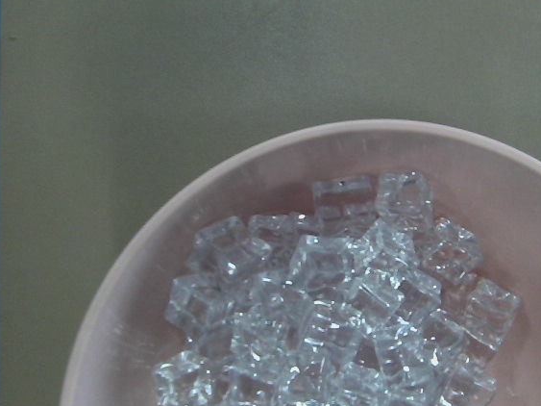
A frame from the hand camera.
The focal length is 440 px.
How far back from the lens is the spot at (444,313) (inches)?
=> About 7.7 in.
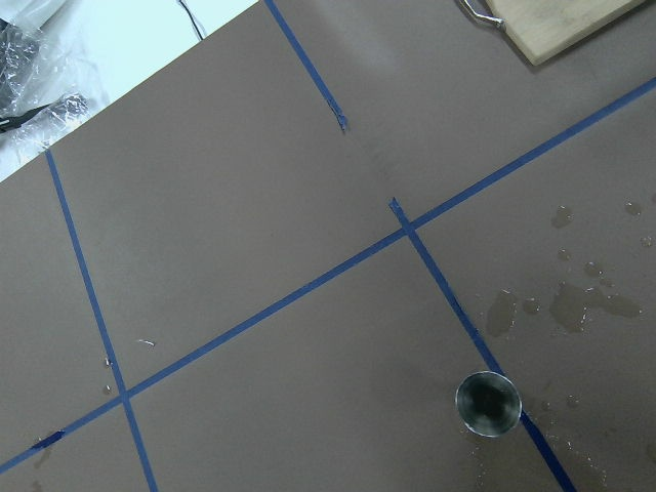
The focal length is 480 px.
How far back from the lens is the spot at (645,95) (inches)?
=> About 19.3 in.
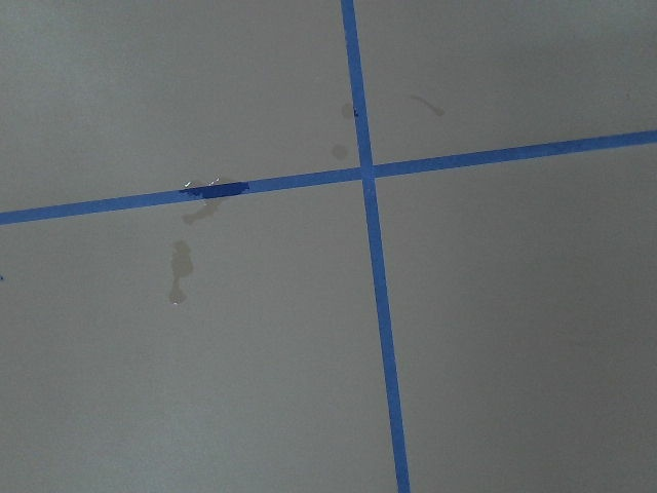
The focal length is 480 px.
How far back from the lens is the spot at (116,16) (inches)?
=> About 15.3 in.
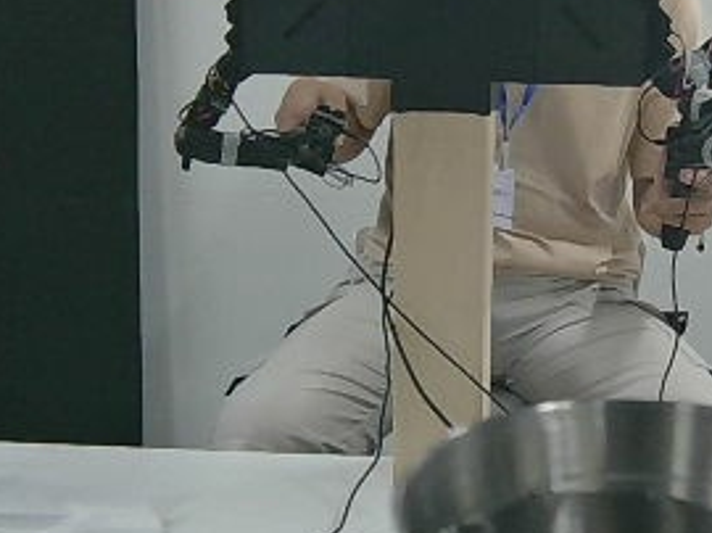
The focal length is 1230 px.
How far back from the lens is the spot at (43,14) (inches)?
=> About 97.3 in.
